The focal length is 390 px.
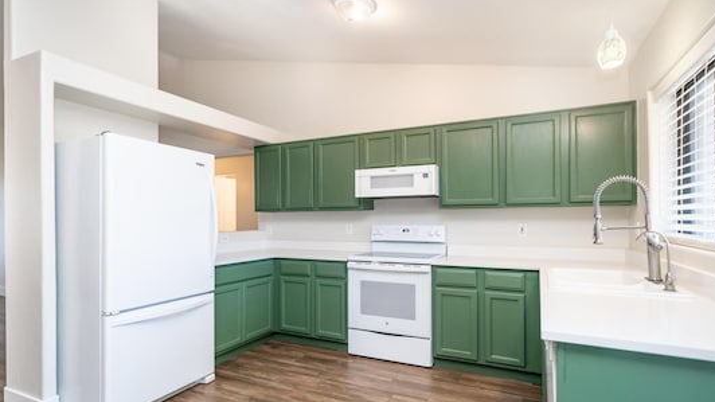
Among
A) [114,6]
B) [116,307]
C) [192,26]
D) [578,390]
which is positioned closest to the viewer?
[578,390]

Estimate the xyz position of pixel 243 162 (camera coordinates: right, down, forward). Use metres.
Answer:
(-1.93, -0.65, 6.61)

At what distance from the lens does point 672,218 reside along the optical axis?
2451 mm

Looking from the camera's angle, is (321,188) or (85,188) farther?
(321,188)

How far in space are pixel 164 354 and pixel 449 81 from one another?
3248 mm

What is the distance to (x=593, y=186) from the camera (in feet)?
9.61

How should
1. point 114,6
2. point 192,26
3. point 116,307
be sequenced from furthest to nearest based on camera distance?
1. point 192,26
2. point 114,6
3. point 116,307

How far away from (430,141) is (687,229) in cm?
188

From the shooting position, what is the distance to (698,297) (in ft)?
5.65

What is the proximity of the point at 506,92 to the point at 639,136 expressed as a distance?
111 cm

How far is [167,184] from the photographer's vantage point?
249 cm

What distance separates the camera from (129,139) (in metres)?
2.28

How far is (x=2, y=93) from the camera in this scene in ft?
16.6

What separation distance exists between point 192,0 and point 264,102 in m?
1.49

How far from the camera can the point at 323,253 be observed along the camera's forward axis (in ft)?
13.1

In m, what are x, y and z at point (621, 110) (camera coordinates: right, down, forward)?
(1.93, -0.65, 2.87)

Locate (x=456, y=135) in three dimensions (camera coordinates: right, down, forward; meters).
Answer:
(0.85, -0.56, 3.36)

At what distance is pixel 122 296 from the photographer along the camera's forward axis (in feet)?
7.18

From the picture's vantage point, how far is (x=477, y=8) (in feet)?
8.57

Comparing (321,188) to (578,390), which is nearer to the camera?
(578,390)

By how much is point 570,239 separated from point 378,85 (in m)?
2.31

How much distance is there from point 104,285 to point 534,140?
10.2 ft
